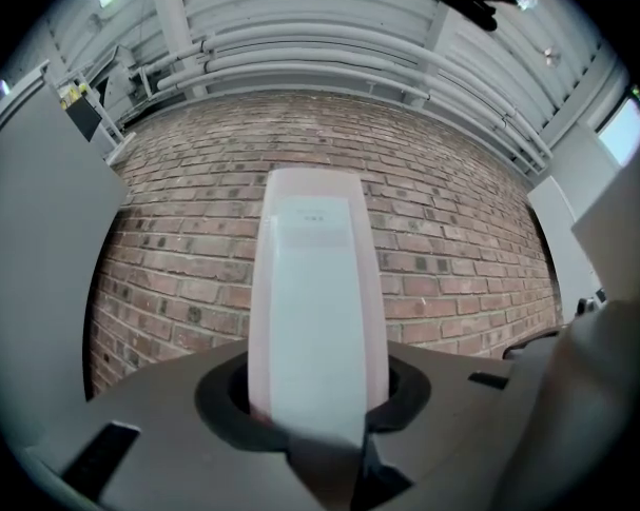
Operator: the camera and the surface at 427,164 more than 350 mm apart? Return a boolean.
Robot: True
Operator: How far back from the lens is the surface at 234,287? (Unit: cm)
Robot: Close to 33.7 cm.
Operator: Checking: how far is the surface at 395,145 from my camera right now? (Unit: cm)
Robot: The camera is 59.4 cm from the surface at 395,145.
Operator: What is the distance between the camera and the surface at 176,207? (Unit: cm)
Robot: The depth is 40.1 cm.
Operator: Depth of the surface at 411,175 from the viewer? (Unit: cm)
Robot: The surface at 411,175 sits about 52.6 cm away.
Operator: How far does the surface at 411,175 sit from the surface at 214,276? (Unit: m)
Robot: ~0.731 m
